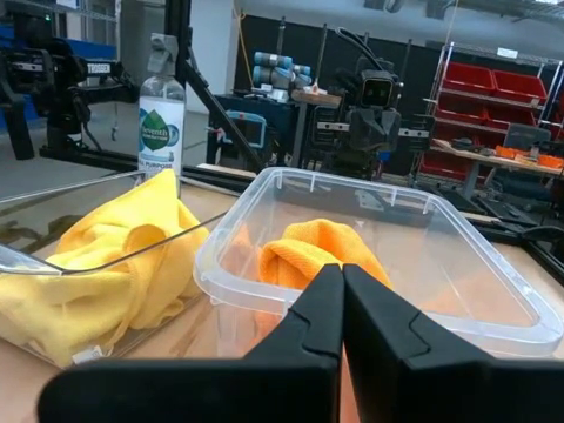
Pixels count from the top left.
viewer distance to the surface at (146, 165) (mm): 640
viewer distance to the surface at (259, 32) (mm): 3778
viewer distance to the surface at (68, 221) (mm): 538
viewer distance to the surface at (404, 203) (mm): 385
viewer distance to the surface at (232, 286) (mm): 180
viewer distance to the surface at (28, 295) (mm): 309
the surface at (14, 321) z distance from camera (mm): 308
